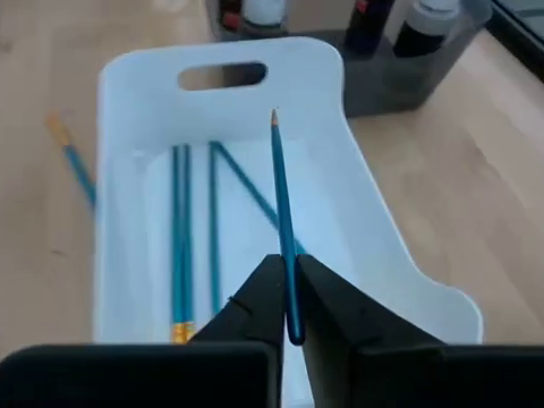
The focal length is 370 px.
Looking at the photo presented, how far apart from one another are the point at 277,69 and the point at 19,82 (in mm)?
231

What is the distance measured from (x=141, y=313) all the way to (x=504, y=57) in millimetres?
417

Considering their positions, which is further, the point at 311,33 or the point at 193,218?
the point at 311,33

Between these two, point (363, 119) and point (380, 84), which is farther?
point (363, 119)

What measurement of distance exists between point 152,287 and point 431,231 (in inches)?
7.35

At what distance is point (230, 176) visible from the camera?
0.260 m

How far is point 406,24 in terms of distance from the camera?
0.276 metres

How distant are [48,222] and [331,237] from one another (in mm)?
186

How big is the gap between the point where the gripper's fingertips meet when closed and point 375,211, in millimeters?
98

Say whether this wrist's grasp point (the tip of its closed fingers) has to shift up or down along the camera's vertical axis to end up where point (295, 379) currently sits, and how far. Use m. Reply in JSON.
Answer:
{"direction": "down", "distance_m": 0.073}

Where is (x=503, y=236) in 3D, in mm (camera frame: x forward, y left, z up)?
(259, -159, -22)

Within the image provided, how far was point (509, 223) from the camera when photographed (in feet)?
0.870

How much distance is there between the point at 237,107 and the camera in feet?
0.819

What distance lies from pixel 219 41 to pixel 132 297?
171mm

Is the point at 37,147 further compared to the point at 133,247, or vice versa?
the point at 37,147

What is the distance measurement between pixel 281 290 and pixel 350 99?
238 millimetres

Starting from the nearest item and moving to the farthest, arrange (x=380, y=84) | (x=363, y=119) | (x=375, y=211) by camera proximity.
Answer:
1. (x=375, y=211)
2. (x=380, y=84)
3. (x=363, y=119)

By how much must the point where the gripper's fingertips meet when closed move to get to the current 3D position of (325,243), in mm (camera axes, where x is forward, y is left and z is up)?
(129, -30, -6)

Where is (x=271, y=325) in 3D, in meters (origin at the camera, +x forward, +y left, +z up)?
(0.064, 0.000, -0.021)

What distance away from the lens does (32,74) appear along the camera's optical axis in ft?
1.006

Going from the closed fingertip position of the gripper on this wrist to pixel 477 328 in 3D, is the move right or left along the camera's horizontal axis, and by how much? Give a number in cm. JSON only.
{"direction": "right", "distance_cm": 6.9}

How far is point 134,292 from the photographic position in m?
0.208

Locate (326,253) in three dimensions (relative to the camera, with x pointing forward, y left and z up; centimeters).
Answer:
(23.4, -3.4, -3.1)

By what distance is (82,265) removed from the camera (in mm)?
217

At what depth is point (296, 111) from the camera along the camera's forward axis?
0.258 m

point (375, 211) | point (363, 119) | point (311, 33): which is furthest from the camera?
point (311, 33)

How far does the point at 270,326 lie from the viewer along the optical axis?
64 millimetres
